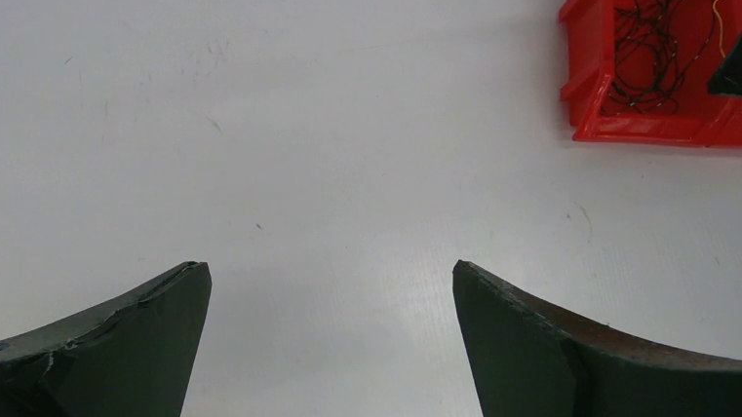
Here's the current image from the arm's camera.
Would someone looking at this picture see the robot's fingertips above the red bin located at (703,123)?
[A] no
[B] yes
[A] no
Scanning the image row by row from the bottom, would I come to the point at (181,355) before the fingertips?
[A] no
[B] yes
[B] yes
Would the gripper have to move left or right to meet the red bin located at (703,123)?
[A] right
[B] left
[A] right
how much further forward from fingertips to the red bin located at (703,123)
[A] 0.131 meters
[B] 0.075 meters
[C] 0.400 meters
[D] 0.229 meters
[D] 0.229 meters
